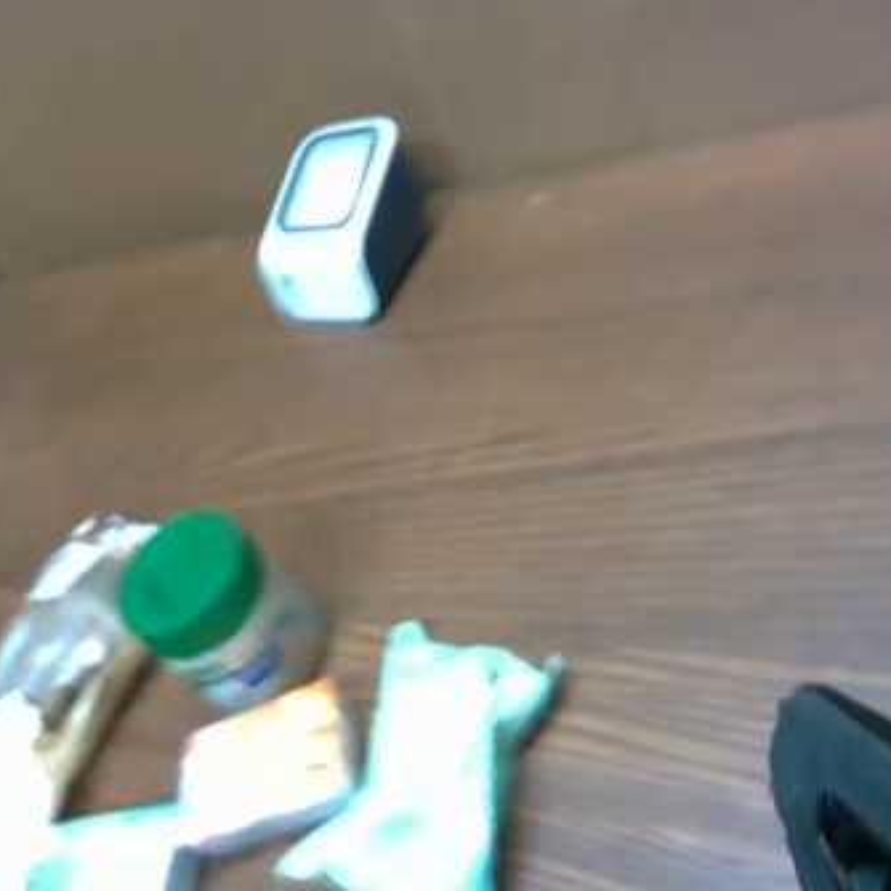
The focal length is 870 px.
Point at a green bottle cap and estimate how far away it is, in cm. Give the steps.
Location: (190, 589)
Endpoints: (140, 637), (243, 534)
Span in the image = √((243 − 140)² + (637 − 534)²) = 146 px
Physical span ≈ 6.1 cm
Distance from the camera = focal length × physical span ÷ span in the image = 870 × 6.1 ÷ 146 = 36.3 cm
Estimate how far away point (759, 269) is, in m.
0.467
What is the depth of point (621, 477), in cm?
41.6
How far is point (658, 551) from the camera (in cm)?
38.0
